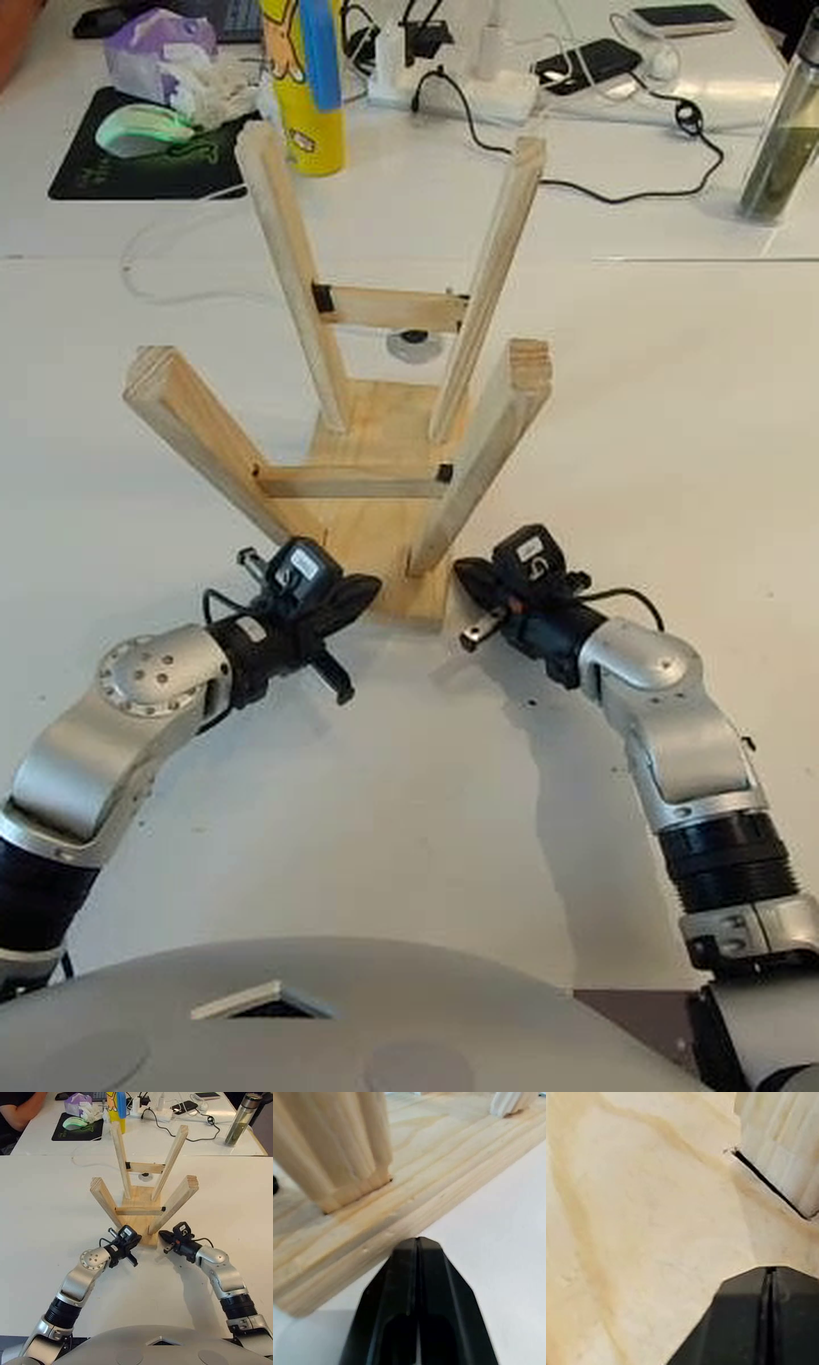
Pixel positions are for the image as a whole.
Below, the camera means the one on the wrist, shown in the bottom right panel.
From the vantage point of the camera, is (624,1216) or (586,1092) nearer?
(624,1216)

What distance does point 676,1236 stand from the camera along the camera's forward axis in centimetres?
12.4

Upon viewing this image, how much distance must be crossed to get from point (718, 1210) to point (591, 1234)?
0.040 metres

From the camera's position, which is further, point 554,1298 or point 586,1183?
point 586,1183

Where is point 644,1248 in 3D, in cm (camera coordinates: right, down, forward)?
(-1.1, 0.6, 12.4)

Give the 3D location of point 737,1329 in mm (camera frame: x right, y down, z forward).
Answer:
(10, 18, 68)

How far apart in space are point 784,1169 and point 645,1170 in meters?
0.052

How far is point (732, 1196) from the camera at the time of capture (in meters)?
0.129

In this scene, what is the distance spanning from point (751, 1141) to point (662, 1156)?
36 mm

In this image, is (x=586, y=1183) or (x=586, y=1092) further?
(x=586, y=1092)

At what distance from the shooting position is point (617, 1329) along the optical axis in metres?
0.110

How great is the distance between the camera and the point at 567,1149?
15.9 centimetres

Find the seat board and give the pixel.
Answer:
(624, 1163)

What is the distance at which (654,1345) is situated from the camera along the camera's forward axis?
10.5 centimetres

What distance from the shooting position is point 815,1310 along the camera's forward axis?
69 millimetres

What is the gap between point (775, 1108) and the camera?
109mm

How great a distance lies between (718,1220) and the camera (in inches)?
4.87
